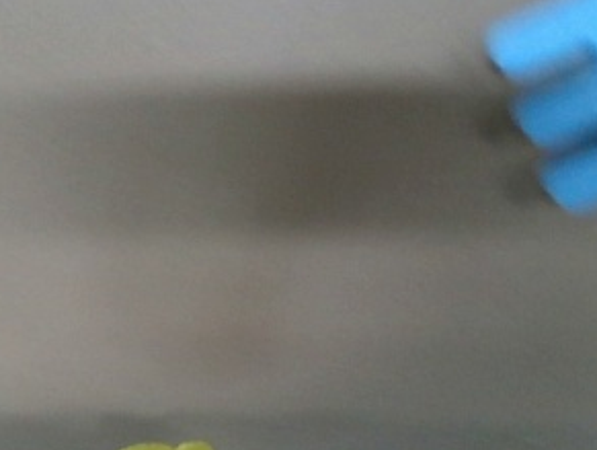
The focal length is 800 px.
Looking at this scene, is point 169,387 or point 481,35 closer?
point 481,35

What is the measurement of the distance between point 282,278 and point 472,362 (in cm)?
4.3

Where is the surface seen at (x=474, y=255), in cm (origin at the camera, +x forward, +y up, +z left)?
(16.3, -0.6, -3.4)

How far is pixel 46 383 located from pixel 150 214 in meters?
0.047

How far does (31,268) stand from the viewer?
165 mm

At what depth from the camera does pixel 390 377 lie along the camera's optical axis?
0.171 meters

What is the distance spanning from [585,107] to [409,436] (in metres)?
0.077

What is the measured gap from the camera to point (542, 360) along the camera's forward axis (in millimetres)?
170

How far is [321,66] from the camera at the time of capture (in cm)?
15.1

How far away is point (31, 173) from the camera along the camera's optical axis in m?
0.158

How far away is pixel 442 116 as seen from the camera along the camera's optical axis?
154 millimetres

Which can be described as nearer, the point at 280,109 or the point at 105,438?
the point at 280,109

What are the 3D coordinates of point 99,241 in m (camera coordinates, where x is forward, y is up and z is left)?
(0.162, -0.003, 0.042)

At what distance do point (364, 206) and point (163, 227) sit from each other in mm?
41

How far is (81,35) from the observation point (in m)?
0.149

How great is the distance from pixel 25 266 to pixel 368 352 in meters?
0.075

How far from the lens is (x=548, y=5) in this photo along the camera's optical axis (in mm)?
147

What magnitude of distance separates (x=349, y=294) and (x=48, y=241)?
0.209ft

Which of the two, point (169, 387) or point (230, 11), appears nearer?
point (230, 11)

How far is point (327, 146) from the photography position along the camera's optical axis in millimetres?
156

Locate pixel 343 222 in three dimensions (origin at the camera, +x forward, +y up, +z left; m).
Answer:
(0.161, 0.000, -0.008)
